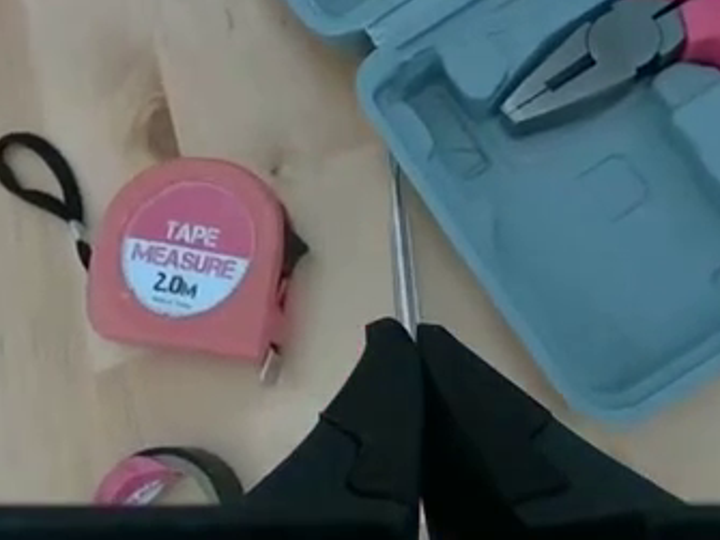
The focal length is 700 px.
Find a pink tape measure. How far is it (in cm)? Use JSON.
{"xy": [200, 248], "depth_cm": 20.1}
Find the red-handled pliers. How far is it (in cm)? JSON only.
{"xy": [660, 26], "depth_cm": 19.6}
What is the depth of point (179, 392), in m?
0.21
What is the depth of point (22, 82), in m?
0.26
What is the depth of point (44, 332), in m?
0.23
